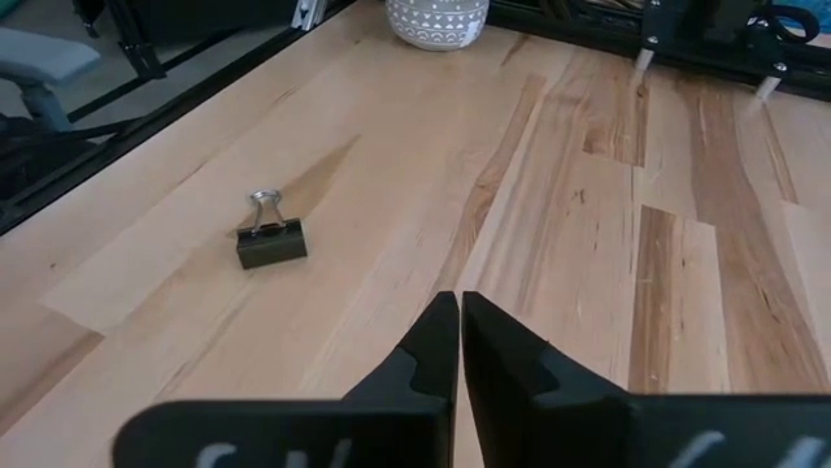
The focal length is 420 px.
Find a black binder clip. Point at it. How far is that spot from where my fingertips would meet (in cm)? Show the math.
Where the fingertips would meet: at (464, 306), depth ≈ 10.9 cm
Black binder clip: at (269, 242), depth ≈ 20.8 cm
Ahead = object depth - fingertip depth = 20.8 - 10.9 = 9.9 cm
Right of the fingertips ≈ -8.6 cm
Down from the fingertips ≈ -1.5 cm
Distance = √(ahead² + right² + down²) = √(9.9² + (-8.6)² + (-1.5)²) = 13.2 cm
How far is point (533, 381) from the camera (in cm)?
6.2
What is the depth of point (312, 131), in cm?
29.2
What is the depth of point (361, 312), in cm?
19.9
